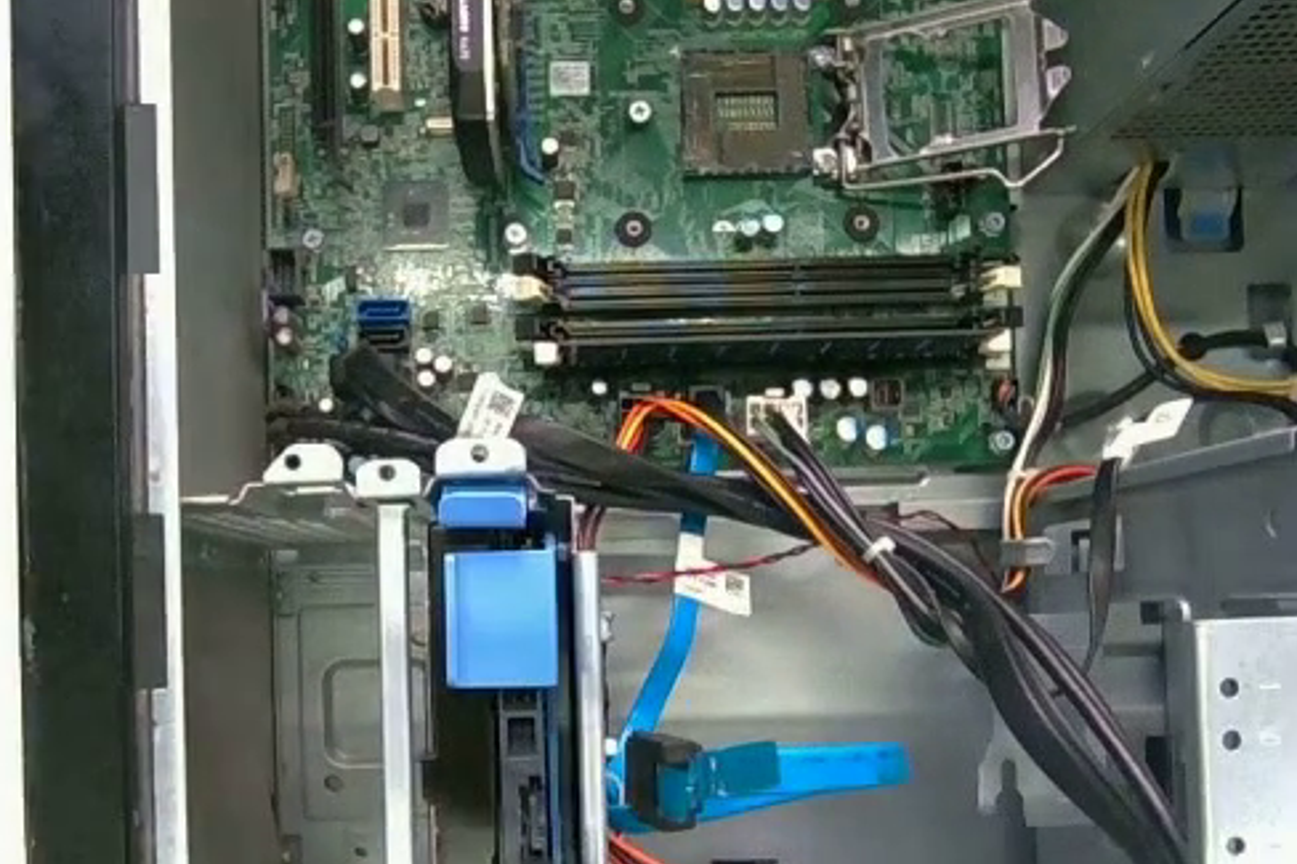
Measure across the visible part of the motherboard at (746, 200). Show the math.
Physical size ≈ 24.2 cm
Edge pixels: (269, 200), (1008, 200)
Size in pixels = 1008 - 269 = 739 px
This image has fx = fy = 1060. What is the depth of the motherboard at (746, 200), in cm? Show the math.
Depth = focal length × physical size / size in pixels = 1060 × 24.2 / 739 = 34.7 cm
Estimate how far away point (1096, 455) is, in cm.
35.3
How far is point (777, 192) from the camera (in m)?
0.34
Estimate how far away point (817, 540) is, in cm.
29.6
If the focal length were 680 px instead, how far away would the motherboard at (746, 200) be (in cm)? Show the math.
Depth = focal length × physical size / size in pixels = 680 × 24.2 / 739 = 22.3 cm
